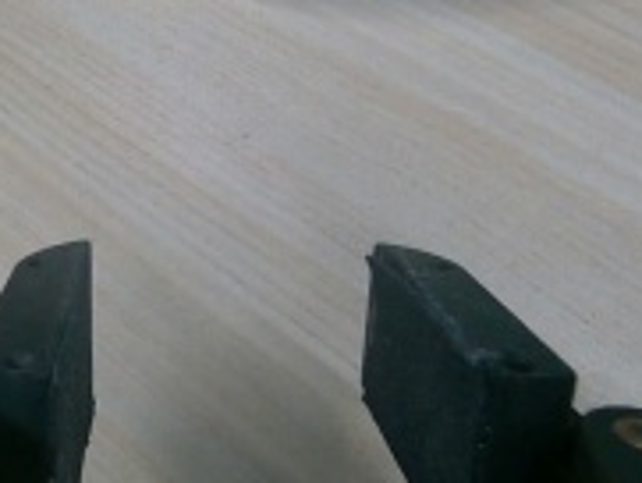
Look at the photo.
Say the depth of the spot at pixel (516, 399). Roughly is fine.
7 centimetres, roughly.
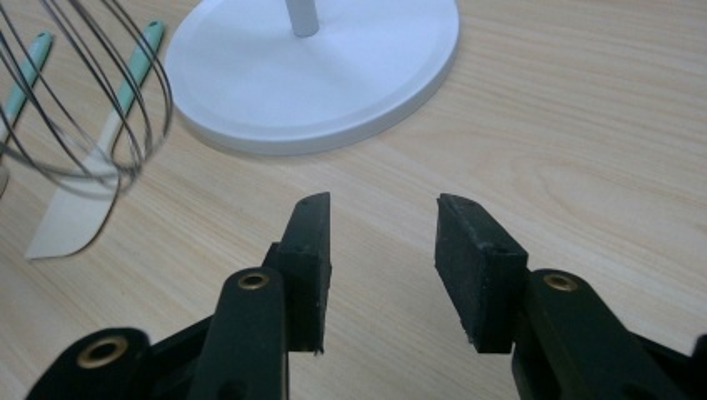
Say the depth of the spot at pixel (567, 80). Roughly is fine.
22 centimetres, roughly.
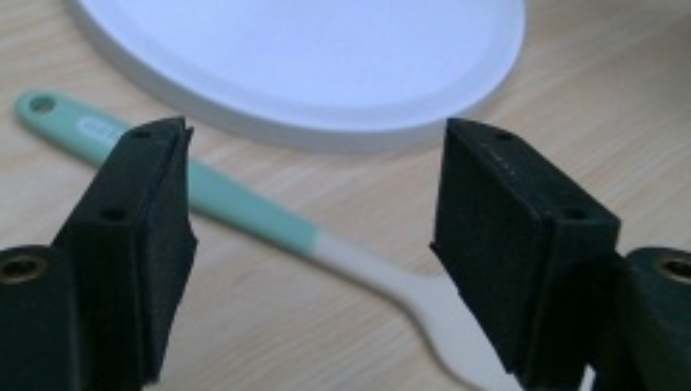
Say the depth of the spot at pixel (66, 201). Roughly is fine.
18 centimetres, roughly.
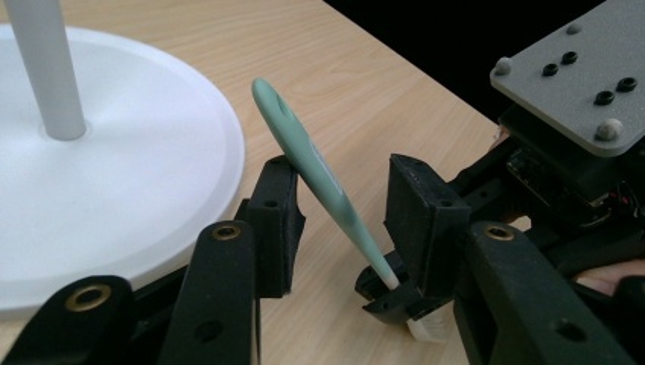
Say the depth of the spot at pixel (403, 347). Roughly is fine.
20 centimetres, roughly.
